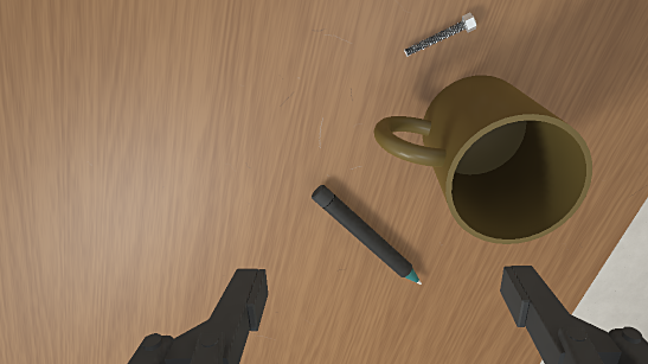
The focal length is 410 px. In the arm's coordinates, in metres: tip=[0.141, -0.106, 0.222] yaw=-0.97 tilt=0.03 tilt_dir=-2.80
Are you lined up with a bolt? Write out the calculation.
Bolt: at (452, 29)
Where the gripper would land: (371, 129)
Error right in the picture: about 0.049 m
Error up in the picture: about 0.067 m
Picture right, in the arm's axes = (cos(yaw), sin(yaw)) = (cos(-0.97), sin(-0.97)) = (0.565, -0.825)
Picture up, in the arm's axes = (-sin(yaw), cos(yaw)) = (0.825, 0.565)
Move = error right * picture right + error up * picture up = 0.049 * (0.565, -0.825) + 0.067 * (0.825, 0.565) = (0.083, -0.003) m
Goal = tip + move = (0.141, -0.106) + (0.083, -0.003) = (0.224, -0.109) m
Distance to move = sqrt(0.083^2 + (-0.003)^2) = 0.083 m
Lined up (within 0.02 m)? 0.083 >= 0.02, so no
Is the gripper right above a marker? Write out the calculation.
Marker: at (364, 232)
Where the gripper would land: (371, 129)
Error right in the picture: about -0.005 m
Error up in the picture: about -0.076 m
Picture right, in the arm's axes = (cos(yaw), sin(yaw)) = (cos(-0.97), sin(-0.97)) = (0.565, -0.825)
Picture up, in the arm's axes = (-sin(yaw), cos(yaw)) = (0.825, 0.565)
Move = error right * picture right + error up * picture up = -0.005 * (0.565, -0.825) + (-0.076) * (0.825, 0.565) = (-0.066, -0.039) m
Goal = tip + move = (0.141, -0.106) + (-0.066, -0.039) = (0.075, -0.145) m
Distance to move = sqrt((-0.066)^2 + (-0.039)^2) = 0.077 m
Lined up (within 0.02 m)? 0.077 >= 0.02, so no
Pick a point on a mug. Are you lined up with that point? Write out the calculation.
Mug: at (502, 166)
Where the gripper would land: (371, 129)
Error right in the picture: about 0.093 m
Error up in the picture: about -0.026 m
Picture right, in the arm's axes = (cos(yaw), sin(yaw)) = (cos(-0.97), sin(-0.97)) = (0.565, -0.825)
Picture up, in the arm's axes = (-sin(yaw), cos(yaw)) = (0.825, 0.565)
Move = error right * picture right + error up * picture up = 0.093 * (0.565, -0.825) + (-0.026) * (0.825, 0.565) = (0.031, -0.091) m
Goal = tip + move = (0.141, -0.106) + (0.031, -0.091) = (0.172, -0.197) m
Distance to move = sqrt(0.031^2 + (-0.091)^2) = 0.096 m
Lined up (within 0.02 m)? 0.096 >= 0.02, so no
